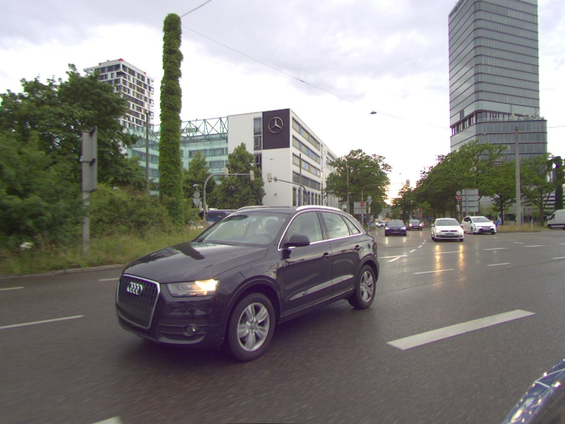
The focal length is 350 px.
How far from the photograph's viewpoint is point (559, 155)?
203ft

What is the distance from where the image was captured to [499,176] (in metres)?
55.1

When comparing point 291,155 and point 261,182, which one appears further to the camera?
point 291,155

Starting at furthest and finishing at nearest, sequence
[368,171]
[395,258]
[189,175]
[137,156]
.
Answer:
1. [137,156]
2. [368,171]
3. [189,175]
4. [395,258]

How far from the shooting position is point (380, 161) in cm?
6787

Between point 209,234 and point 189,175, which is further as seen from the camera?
point 189,175

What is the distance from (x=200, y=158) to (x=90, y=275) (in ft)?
188

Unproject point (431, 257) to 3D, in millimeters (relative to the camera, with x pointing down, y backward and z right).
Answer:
(1478, -12299, 5081)

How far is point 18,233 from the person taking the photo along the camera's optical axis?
30.9 feet

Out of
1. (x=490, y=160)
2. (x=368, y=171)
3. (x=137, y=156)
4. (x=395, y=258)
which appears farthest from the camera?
(x=137, y=156)

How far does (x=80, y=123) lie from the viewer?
26239 millimetres

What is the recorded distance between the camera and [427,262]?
1088 centimetres

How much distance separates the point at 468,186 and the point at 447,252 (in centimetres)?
3977

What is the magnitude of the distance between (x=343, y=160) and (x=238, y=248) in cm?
6637

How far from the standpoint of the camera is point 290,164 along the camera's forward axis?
2672 inches

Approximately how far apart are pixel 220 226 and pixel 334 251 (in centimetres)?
171

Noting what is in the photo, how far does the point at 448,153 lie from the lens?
5641 cm

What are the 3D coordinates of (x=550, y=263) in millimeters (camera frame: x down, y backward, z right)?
(1404, -10392, 7597)

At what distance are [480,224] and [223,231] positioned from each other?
31.4m

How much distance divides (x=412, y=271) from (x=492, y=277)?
175 cm

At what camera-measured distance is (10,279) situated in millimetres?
8358

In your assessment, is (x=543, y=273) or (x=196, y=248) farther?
(x=543, y=273)

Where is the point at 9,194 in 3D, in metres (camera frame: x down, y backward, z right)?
(-0.48, -9.79, -7.96)
